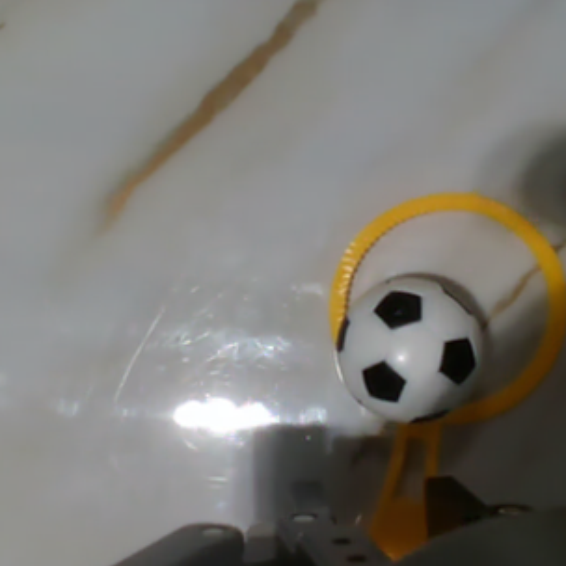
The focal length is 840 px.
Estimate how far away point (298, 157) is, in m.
0.230
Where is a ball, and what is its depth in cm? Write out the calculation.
Pixel: (408, 343)
Edges: (409, 276), (409, 421)
Size in the image = 421 - 276 = 145 px
True size ≈ 3.5 cm
Depth = focal length * true size / size in the image = 840 * 3.5 / 145 = 20.3 cm
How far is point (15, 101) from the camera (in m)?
0.243
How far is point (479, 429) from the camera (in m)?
0.222
